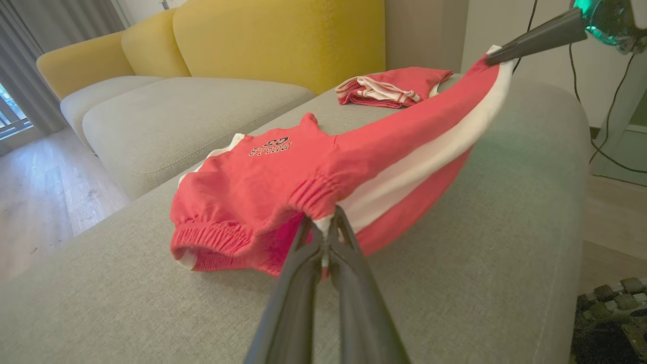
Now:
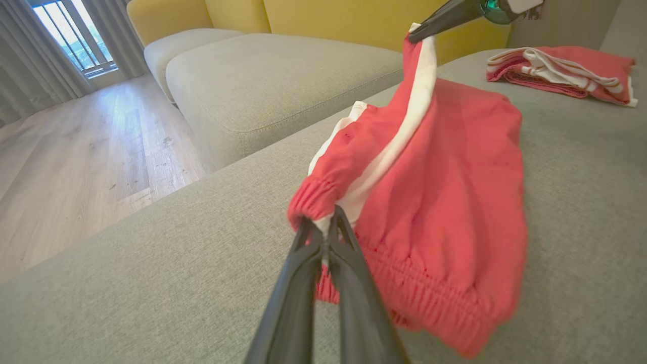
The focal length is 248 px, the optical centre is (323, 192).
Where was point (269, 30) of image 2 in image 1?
[188, 74]
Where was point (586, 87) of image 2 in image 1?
[399, 99]
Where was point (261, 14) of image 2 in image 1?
[178, 60]
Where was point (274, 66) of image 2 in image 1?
[182, 109]
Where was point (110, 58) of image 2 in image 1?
[23, 116]
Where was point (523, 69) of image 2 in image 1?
[358, 92]
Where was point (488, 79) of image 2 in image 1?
[340, 103]
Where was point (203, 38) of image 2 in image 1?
[122, 86]
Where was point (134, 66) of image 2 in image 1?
[52, 121]
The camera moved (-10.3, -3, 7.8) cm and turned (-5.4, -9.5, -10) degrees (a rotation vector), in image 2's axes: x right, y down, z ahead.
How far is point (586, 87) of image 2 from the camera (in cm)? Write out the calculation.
Match in image 1: (399, 99)
Lens distortion: too large to triangulate
Estimated depth: about 28.0 cm
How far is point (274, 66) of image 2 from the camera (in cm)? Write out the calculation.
Match in image 1: (182, 109)
Lens distortion: small
With the camera's turn undone = (182, 109) rotated by (5.4, 9.5, 10) degrees = (245, 70)
Shift in x = 245 - 274 = -29 px
Pixels from centre = 245 - 323 = -78 px
Depth = (focal length * move right - pixels from centre * move ahead) / shift = (248 * (-10.3) - (-78) * 7.8) / (-29) = (-2554.4 - (-608.4)) / (-29) = -1946 / (-29) = 67.1 cm
